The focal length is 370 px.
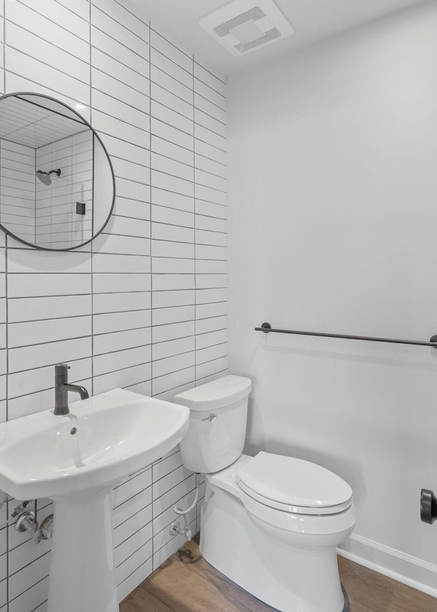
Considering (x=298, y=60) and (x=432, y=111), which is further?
(x=298, y=60)

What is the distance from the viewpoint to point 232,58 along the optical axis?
194 centimetres

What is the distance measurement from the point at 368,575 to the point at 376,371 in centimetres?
91

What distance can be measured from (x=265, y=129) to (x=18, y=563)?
2131 millimetres

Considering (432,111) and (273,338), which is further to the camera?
(273,338)

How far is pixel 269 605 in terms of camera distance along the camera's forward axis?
4.98 feet

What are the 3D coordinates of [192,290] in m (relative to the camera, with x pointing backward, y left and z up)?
(-1.91, 0.13, 0.08)

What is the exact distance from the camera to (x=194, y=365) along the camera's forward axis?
6.32 feet

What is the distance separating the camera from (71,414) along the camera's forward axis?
125 centimetres

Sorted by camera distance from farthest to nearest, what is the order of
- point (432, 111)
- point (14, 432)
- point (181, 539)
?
point (181, 539) > point (432, 111) > point (14, 432)

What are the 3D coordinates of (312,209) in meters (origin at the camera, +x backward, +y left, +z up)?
(-1.85, -0.46, 0.48)

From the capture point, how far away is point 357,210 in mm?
1724

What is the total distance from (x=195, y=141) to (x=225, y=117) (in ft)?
1.15

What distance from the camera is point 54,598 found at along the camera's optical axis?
3.66 ft

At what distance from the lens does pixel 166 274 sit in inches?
69.2

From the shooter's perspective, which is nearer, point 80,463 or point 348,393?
point 80,463

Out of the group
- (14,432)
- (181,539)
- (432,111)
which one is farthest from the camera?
(181,539)

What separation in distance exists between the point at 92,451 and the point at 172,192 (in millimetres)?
1184

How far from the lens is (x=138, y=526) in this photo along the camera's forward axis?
5.28ft

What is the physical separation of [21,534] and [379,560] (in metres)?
1.51

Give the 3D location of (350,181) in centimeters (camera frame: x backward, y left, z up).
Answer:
(-174, -61, 58)

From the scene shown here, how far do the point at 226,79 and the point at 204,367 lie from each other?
1636 mm

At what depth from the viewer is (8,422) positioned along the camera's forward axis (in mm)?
1163
